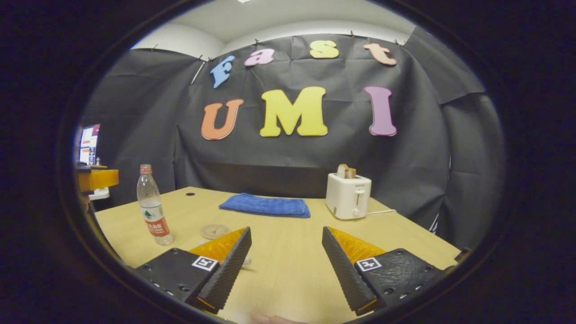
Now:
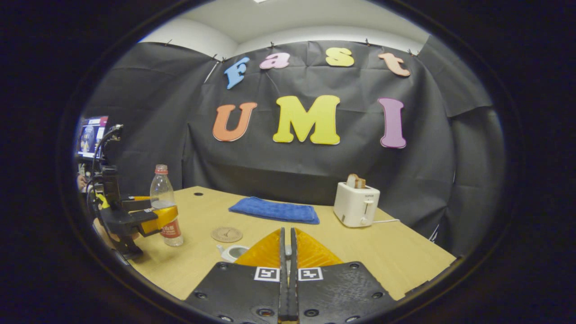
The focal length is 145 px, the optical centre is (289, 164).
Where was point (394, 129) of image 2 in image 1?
[383, 117]
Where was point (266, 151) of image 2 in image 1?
[254, 147]
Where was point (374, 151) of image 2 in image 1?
[364, 140]
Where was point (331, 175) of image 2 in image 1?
[321, 167]
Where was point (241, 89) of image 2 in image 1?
[227, 87]
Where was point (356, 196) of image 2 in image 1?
[346, 187]
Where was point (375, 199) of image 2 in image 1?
[366, 188]
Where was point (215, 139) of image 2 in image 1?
[203, 138]
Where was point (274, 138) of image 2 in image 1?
[261, 133]
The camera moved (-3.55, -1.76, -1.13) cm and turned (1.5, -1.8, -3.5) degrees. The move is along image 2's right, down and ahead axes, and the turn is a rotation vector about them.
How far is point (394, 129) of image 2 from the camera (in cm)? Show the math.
Same point in image 1: (383, 117)
Lens distortion: too large to triangulate
Estimated depth ≈ 56.4 cm
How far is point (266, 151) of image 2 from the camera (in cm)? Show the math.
Same point in image 1: (254, 147)
Lens distortion: small
Corrected for the turn = (254, 147) rotated by (-1.5, 1.8, 3.5) degrees = (260, 149)
Shift in x = 260 - 266 = -6 px, too small to triangulate
Estimated depth ≈ 79.2 cm
